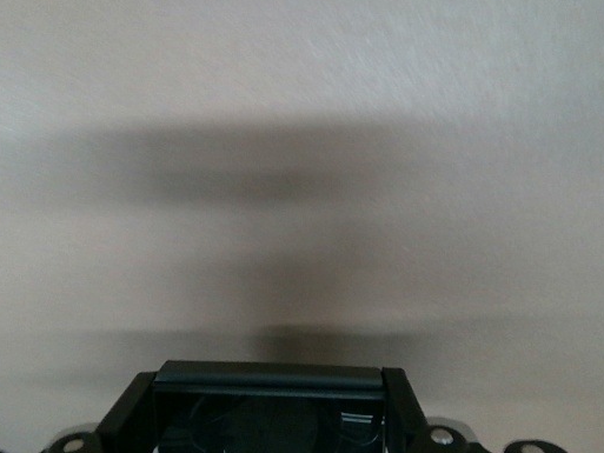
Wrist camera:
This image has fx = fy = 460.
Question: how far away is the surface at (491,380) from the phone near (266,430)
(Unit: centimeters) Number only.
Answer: 9.0

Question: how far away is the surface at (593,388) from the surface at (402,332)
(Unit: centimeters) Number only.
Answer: 7.5

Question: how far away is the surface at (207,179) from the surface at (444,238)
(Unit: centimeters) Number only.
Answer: 8.7

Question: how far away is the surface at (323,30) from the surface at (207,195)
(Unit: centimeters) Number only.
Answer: 6.9

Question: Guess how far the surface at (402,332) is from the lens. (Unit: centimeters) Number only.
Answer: 17.1

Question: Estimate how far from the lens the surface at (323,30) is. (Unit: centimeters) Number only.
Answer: 14.8

